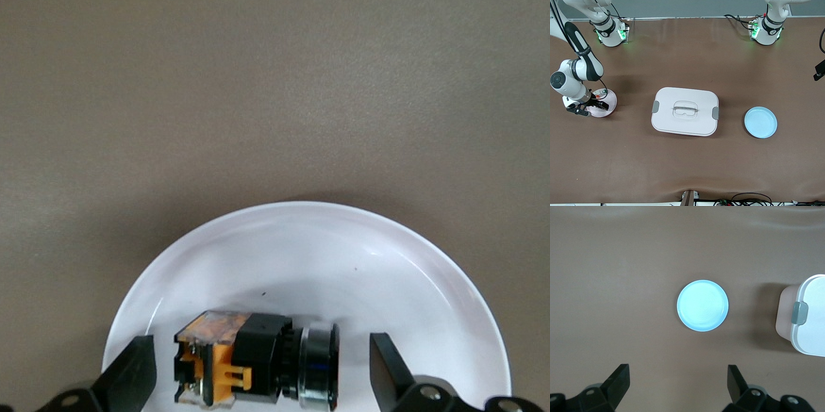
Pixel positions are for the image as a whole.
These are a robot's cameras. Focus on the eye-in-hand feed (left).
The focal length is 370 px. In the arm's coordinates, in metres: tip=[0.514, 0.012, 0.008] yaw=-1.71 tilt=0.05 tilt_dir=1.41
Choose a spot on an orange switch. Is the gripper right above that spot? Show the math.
Orange switch: pixel (257, 361)
Where the gripper would land: (262, 340)
Gap right in the picture ≈ 0.001 m
Gap up in the picture ≈ 0.000 m
Picture right, in the arm's axes = (cos(yaw), sin(yaw)) = (cos(-1.71), sin(-1.71)) = (-0.139, -0.990)
Picture up, in the arm's axes = (-sin(yaw), cos(yaw)) = (0.990, -0.139)
Move = gap right · picture right + gap up · picture up = 0.001 · (-0.139, -0.990) + 0.000 · (0.990, -0.139) = (0.000, -0.001) m
Goal = tip + move = (0.514, 0.012) + (0.000, -0.001) = (0.514, 0.011) m
Distance to move = √(0.000² + (-0.001)²) = 0.001 m
Lined up (within 0.02 m)? 0.001 < 0.02, so yes
